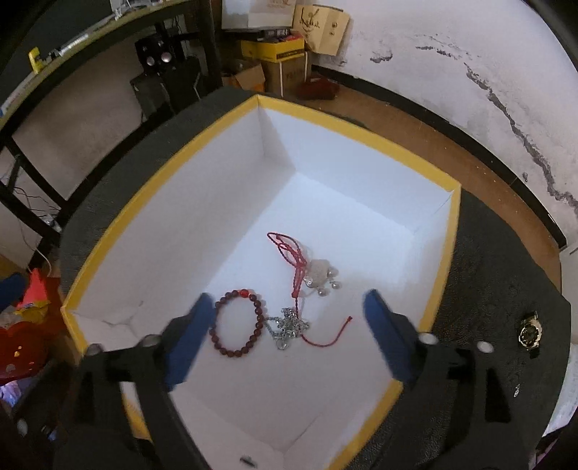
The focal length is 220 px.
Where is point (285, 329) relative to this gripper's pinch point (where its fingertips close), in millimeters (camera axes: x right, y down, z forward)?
(-6, 56, 81)

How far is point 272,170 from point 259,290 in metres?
0.165

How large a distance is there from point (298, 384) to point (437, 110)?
60.97 inches

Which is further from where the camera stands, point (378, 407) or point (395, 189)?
point (395, 189)

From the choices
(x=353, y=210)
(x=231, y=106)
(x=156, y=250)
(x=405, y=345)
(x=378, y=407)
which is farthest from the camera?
(x=231, y=106)

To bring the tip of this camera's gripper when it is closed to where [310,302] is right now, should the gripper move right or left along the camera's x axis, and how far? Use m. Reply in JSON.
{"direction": "right", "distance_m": 0.020}

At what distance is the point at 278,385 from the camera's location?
7.24 inches

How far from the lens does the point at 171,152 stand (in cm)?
33.2

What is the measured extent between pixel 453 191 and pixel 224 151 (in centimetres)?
24.3

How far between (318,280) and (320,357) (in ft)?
0.265

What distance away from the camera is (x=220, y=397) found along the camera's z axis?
17.5 cm

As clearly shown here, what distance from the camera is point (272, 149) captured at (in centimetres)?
28.3

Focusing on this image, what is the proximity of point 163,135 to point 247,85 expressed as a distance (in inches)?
30.06

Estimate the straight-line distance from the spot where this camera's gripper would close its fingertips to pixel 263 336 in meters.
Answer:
0.104

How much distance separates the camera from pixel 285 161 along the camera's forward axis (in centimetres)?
29.0

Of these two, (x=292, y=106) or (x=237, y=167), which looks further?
(x=237, y=167)

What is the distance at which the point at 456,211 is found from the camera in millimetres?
148

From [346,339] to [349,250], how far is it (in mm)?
99

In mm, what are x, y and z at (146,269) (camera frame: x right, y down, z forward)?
(-157, 35, 204)

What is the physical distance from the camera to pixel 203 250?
24.7 cm

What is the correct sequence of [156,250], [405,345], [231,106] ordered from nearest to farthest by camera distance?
[405,345] → [156,250] → [231,106]

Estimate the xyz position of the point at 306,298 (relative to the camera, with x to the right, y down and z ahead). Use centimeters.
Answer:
(1.7, 6.4, 22.5)

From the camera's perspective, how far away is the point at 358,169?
228 millimetres

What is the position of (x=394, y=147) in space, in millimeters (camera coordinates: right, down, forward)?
(98, -84, 179)

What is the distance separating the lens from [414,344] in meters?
0.067

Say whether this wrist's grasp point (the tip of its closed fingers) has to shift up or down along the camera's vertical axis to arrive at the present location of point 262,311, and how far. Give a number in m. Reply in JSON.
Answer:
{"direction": "down", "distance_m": 0.040}

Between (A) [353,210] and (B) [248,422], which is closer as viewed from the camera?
(B) [248,422]
